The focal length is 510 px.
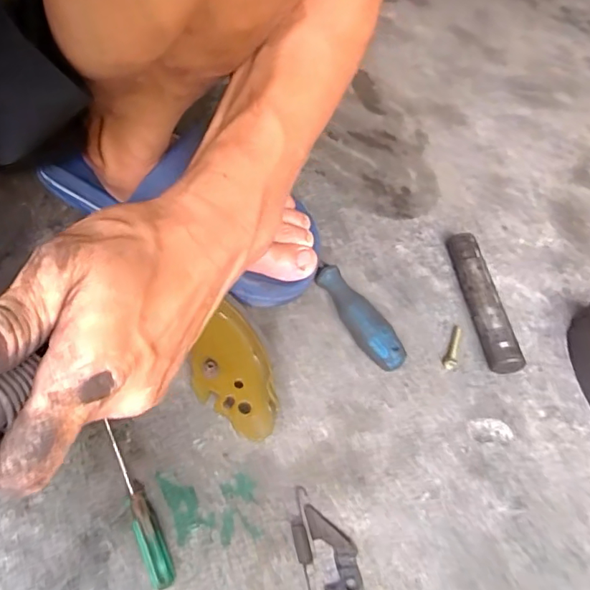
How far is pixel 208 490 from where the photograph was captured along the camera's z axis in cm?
34.4

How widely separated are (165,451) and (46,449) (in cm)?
19.8

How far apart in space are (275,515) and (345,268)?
0.691 ft

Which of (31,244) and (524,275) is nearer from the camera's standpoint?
(31,244)

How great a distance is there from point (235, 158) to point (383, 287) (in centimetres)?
25.9

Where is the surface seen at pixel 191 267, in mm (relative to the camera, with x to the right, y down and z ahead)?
(-44, -12, 209)

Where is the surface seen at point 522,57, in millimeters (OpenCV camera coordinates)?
(308, -326, 699)

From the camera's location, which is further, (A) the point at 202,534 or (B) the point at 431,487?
(B) the point at 431,487

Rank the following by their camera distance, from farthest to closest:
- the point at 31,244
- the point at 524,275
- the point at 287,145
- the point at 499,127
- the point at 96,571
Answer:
the point at 499,127 → the point at 524,275 → the point at 31,244 → the point at 96,571 → the point at 287,145

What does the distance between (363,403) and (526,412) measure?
12.4 cm

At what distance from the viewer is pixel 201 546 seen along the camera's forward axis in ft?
1.075

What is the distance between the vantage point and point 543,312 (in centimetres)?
46.7

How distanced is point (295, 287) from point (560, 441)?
8.72 inches

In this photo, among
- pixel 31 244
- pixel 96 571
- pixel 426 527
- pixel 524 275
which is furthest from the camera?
pixel 524 275

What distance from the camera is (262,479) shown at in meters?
0.354

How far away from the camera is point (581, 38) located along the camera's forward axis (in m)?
0.759

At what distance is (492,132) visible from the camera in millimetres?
604

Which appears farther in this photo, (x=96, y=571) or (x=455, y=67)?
(x=455, y=67)

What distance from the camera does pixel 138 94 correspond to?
0.282m

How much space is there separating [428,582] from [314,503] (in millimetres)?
78

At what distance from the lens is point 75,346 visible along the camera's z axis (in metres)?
0.169

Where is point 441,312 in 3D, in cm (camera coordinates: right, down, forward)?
(12.2, 1.3, 45.3)

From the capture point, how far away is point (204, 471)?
35.0cm
